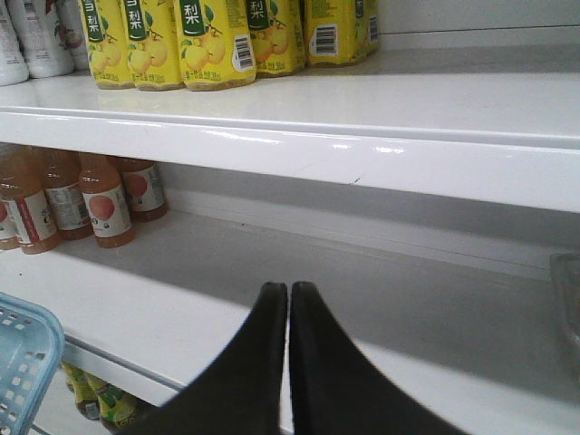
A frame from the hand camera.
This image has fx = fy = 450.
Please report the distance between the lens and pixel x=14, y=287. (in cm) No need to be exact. 71 cm
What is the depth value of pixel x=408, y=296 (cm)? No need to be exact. 58 cm
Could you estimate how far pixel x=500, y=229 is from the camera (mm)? 583 mm
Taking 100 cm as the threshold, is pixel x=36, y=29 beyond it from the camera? no
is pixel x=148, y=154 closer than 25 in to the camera yes
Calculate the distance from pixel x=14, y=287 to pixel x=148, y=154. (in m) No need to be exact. 0.54 m
